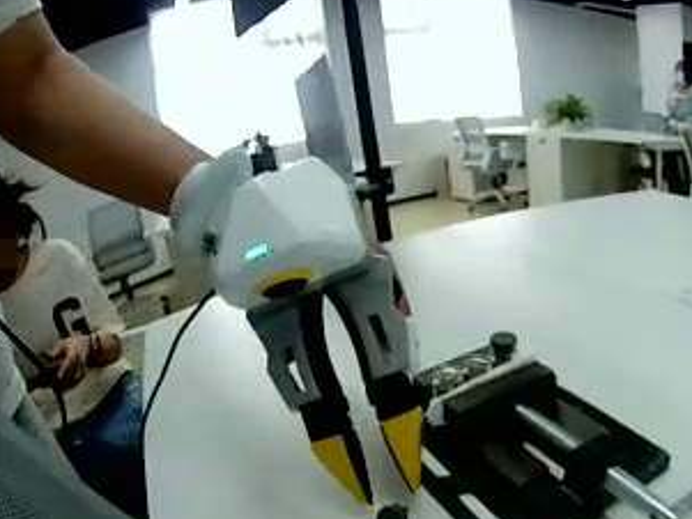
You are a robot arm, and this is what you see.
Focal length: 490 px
| depth reading for the spot at pixel (408, 127) | 4660 millimeters |
| the spot at pixel (486, 3) vs the spot at pixel (683, 297) nearer | the spot at pixel (683, 297) |
| the spot at pixel (196, 63) vs the spot at pixel (387, 421) nearer | the spot at pixel (387, 421) |
